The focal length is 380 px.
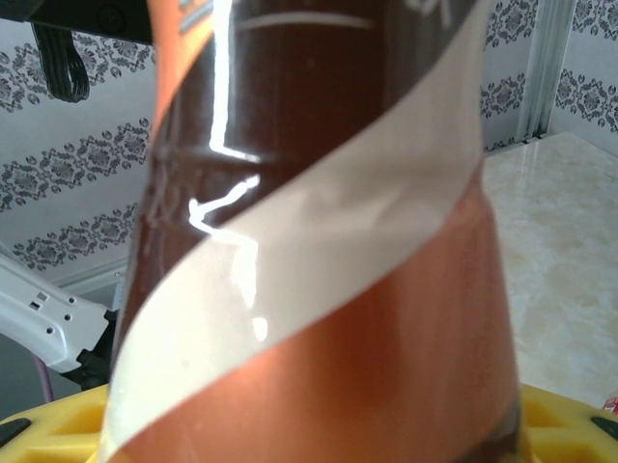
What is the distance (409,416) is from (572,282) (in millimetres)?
533

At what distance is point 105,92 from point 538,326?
2.153 feet

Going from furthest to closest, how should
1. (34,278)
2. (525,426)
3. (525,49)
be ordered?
(525,49)
(34,278)
(525,426)

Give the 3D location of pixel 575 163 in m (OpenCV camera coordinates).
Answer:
(0.451, -0.122, 0.634)

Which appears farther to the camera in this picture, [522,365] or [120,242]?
[120,242]

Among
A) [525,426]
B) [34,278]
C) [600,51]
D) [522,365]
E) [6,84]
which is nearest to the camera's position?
[525,426]

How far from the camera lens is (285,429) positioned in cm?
4.8

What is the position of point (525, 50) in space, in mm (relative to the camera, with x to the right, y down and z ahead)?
(383, -328, 664)

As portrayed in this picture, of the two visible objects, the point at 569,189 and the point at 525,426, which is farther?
the point at 569,189

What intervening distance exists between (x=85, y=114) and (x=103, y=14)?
1.803 ft

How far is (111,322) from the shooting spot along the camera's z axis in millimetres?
390

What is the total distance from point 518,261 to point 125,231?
65.2 cm

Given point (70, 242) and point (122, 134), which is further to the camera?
point (70, 242)

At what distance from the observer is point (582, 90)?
64.0cm

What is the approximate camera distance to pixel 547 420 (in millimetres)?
63

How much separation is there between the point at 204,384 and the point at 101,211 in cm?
70.3

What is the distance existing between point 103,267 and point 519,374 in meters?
0.701

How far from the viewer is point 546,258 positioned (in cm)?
51.3

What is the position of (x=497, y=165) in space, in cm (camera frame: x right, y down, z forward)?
(33.8, -12.6, 67.7)

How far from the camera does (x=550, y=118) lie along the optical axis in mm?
727

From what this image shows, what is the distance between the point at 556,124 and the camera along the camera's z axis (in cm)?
72.0

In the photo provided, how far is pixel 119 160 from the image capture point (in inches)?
24.13

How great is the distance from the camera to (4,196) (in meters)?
0.598
